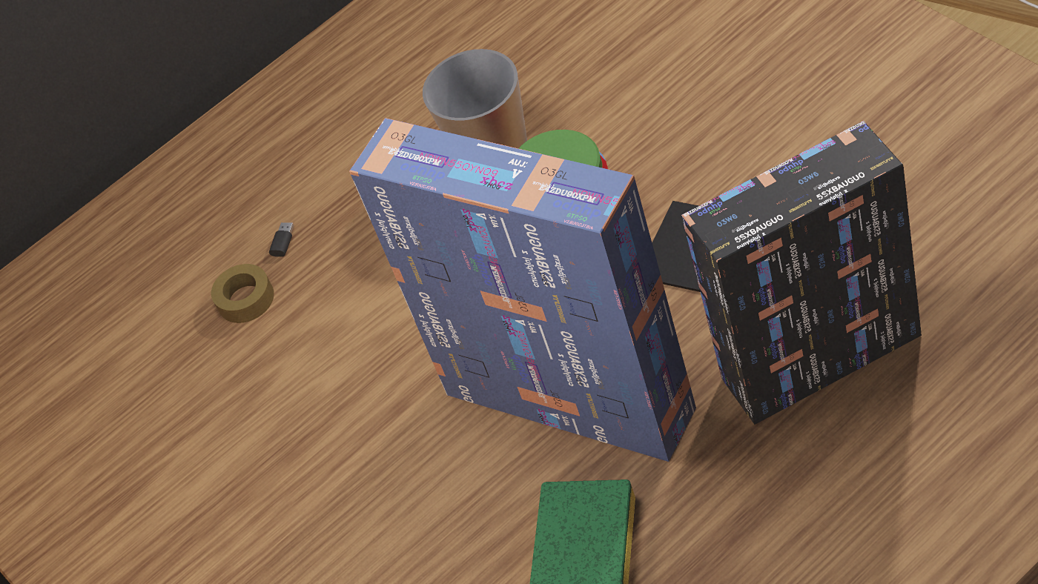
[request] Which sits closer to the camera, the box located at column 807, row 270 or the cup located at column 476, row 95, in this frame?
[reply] the box
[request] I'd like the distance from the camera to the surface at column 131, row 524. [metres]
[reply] Looks like 1.66 meters.
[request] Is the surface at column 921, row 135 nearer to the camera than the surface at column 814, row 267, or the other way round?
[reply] It's the surface at column 814, row 267.
